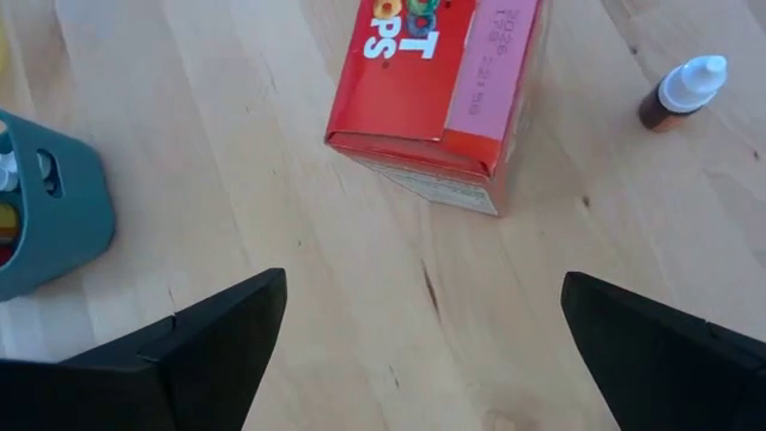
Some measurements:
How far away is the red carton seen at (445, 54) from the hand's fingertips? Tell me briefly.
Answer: The distance separating the red carton seen at (445, 54) from the fingertips is 61mm.
